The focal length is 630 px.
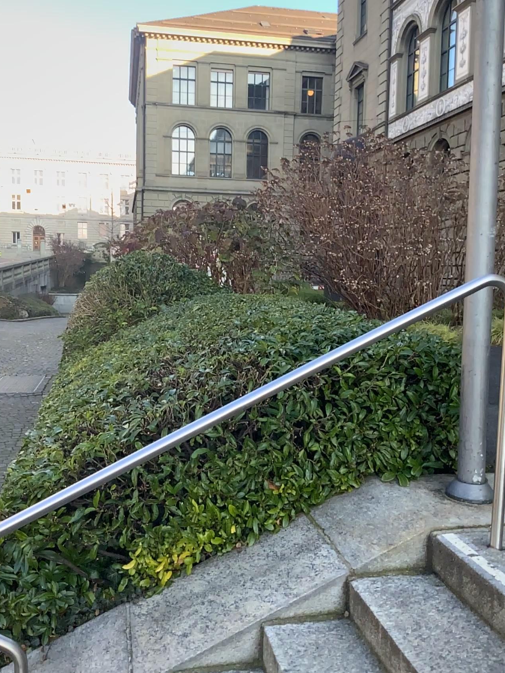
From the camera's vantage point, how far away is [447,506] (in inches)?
104

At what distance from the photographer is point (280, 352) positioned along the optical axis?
3.46 meters

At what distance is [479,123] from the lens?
2.61 metres

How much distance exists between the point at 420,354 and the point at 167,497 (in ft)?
4.63

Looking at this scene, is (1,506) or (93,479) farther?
(1,506)

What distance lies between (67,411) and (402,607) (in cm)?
225

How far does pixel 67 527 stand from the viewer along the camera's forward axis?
2907 millimetres

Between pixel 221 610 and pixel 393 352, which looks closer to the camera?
pixel 221 610

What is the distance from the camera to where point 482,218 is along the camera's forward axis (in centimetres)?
266

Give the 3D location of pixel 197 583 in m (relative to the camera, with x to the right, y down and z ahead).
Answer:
(-0.24, 1.06, 2.74)

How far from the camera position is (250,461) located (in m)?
2.90

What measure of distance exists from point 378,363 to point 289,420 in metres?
0.53

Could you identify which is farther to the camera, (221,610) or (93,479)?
(221,610)

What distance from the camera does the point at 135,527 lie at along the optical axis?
3.08 m

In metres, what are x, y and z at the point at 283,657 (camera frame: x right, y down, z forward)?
(0.10, 1.07, 2.14)

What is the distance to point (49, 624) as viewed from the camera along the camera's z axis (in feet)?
9.20

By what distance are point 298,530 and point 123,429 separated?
920mm

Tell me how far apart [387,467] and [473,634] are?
1.07 meters

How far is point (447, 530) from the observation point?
96.1 inches

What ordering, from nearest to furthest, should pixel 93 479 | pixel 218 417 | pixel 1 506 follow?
1. pixel 93 479
2. pixel 218 417
3. pixel 1 506

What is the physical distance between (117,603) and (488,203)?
95.6 inches

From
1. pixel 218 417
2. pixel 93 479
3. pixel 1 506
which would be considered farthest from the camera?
pixel 1 506

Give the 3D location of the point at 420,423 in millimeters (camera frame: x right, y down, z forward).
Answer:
(839, 434, 3183)
